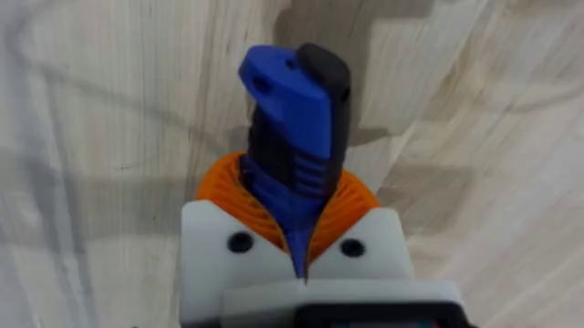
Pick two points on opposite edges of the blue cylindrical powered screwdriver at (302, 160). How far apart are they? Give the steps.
Physical size ≈ 5.4 cm
Edges: (240, 162), (343, 160)
Size in pixels = √((343 − 240)² + (162 − 160)²) = 103 px
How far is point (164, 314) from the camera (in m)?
0.360
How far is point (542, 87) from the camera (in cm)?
19.7
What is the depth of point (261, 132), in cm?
16.0
